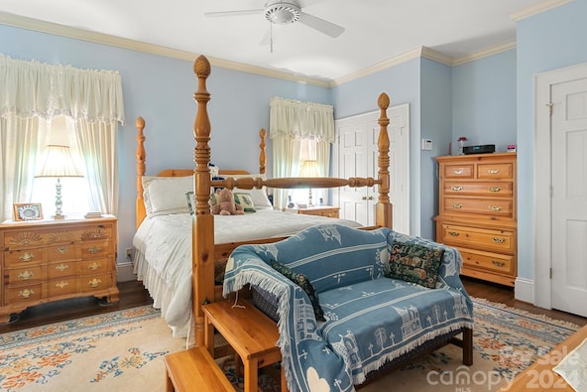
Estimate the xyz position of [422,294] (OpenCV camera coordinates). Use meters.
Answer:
(0.73, 0.56, 1.91)

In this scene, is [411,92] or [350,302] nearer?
[350,302]

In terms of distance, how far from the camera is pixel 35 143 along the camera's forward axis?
3.16 meters

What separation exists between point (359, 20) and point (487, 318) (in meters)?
2.93

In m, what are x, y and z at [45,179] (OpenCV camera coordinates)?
(-2.52, -0.17, 3.28)

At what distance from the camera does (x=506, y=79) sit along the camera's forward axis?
12.6 ft

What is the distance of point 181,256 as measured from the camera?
85.6 inches

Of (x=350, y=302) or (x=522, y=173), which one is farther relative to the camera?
(x=522, y=173)

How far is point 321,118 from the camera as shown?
5.11 meters

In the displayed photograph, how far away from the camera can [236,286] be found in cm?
172

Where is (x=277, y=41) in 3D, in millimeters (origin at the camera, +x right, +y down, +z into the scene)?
(-185, -1724, 3656)

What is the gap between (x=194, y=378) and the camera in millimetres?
1508

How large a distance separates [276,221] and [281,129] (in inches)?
87.0

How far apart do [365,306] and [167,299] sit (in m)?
1.39

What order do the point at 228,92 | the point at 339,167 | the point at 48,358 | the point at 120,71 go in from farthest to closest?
the point at 339,167, the point at 228,92, the point at 120,71, the point at 48,358

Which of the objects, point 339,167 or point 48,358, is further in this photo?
point 339,167

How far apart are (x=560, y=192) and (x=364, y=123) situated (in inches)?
96.9

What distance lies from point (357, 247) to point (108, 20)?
3150mm

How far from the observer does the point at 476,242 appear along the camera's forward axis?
370 cm

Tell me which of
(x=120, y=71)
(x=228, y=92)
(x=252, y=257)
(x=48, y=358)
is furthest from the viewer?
(x=228, y=92)

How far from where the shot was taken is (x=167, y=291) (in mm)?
2324

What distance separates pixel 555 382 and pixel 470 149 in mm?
3264

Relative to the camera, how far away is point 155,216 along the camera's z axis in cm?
322
